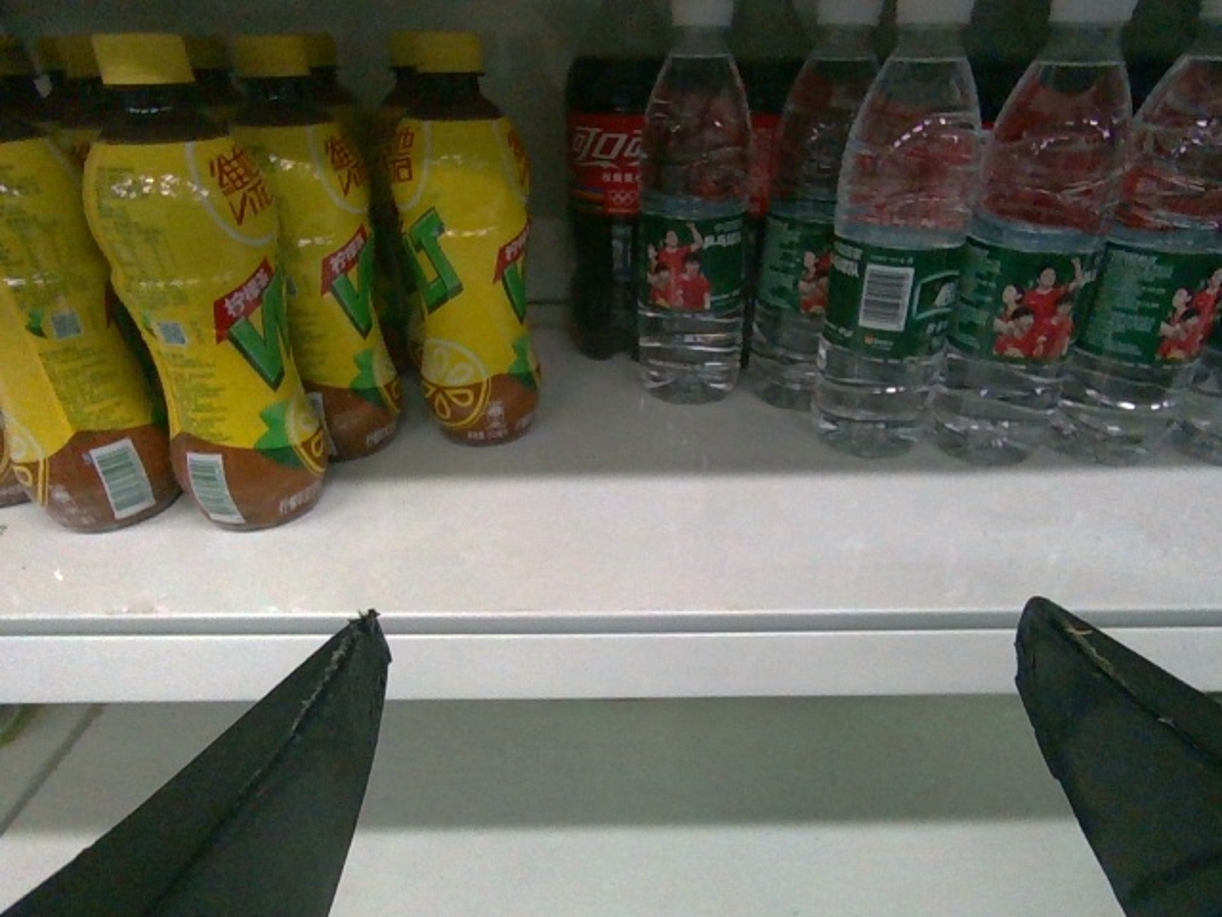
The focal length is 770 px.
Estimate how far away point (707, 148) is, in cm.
40.6
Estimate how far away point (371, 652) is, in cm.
9.5
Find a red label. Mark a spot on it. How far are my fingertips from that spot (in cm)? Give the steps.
Where the fingertips would meet: at (694, 656), depth ≈ 10.0 cm
Red label: at (604, 142), depth ≈ 45.5 cm
Ahead = object depth − fingertip depth = 45.5 − 10.0 = 35.5 cm
Right of the fingertips ≈ -2.3 cm
Down from the fingertips ≈ -22.7 cm
Distance = √(ahead² + right² + down²) = √(35.5² + (-2.3)² + (-22.7)²) = 42.2 cm
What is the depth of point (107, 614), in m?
0.313
